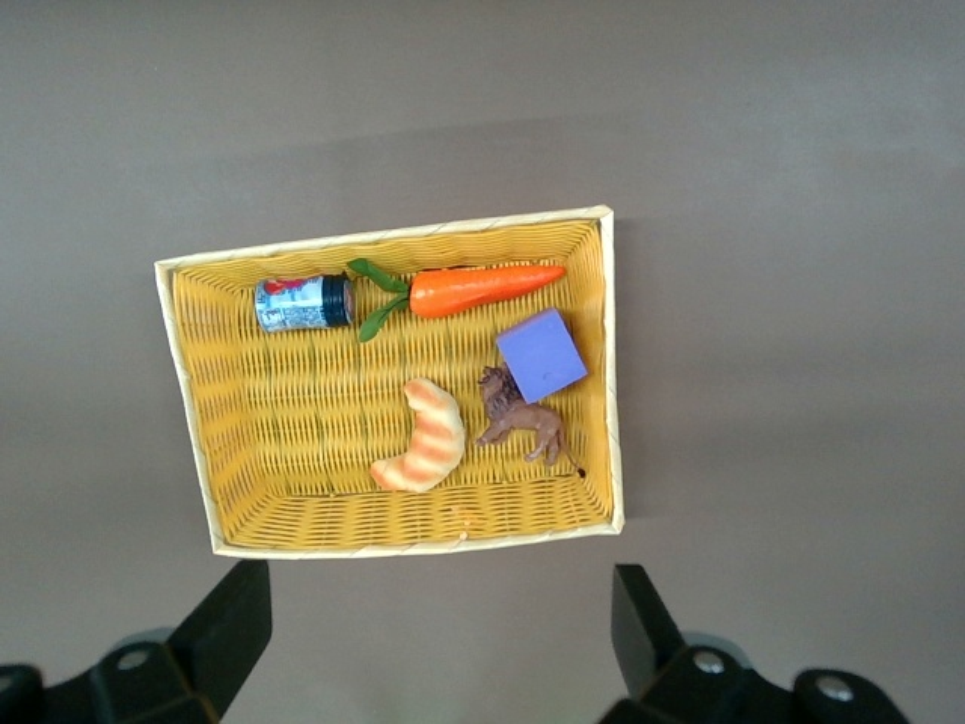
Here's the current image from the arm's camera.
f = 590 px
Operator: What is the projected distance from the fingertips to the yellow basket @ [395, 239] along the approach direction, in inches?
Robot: Looks like 13.3 inches.
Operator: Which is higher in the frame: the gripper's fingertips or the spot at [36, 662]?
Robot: The gripper's fingertips are higher in the frame.
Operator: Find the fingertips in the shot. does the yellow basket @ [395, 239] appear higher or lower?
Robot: In the shot, the yellow basket @ [395, 239] appears higher than the fingertips.
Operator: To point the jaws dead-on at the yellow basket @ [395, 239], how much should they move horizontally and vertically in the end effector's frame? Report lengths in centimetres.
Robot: It's 6.1 centimetres left and 12.6 centimetres up.
